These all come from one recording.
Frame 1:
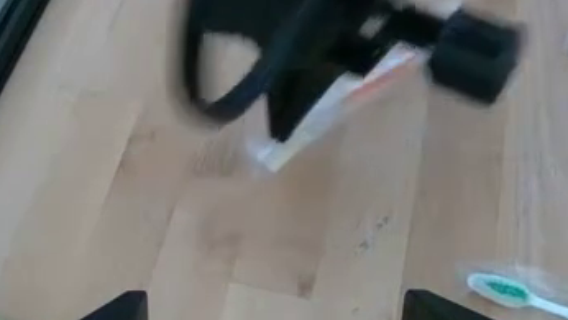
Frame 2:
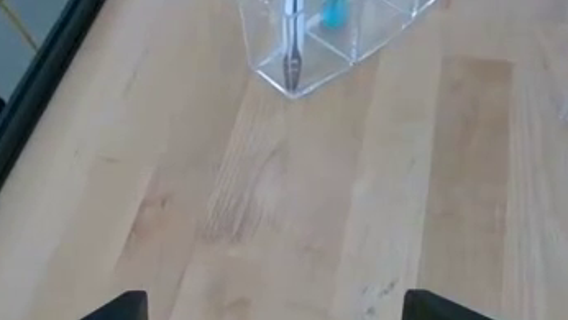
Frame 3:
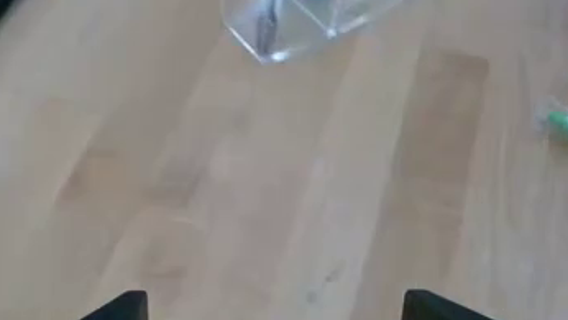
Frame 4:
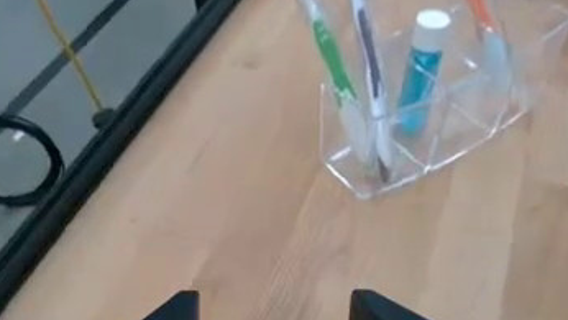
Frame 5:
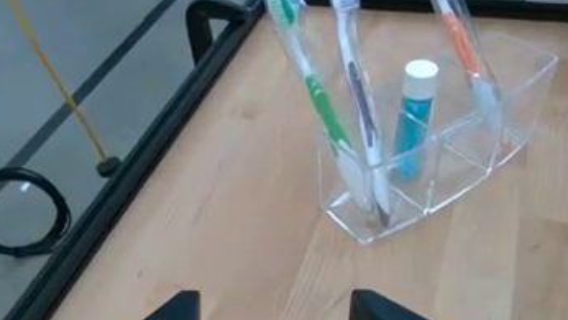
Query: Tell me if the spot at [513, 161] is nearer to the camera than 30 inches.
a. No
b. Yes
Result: b
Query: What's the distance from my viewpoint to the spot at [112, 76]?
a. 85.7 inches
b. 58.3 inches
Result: a
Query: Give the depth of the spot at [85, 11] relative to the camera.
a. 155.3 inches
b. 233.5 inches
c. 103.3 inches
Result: c
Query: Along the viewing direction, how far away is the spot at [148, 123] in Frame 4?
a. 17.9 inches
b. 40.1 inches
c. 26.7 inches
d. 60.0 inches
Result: a
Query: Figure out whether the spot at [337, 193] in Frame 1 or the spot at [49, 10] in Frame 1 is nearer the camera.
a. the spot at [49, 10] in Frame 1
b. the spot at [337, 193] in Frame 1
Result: b
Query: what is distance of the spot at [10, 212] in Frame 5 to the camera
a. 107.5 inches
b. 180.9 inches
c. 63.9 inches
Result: c
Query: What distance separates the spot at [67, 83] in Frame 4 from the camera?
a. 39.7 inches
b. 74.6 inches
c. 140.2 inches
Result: b
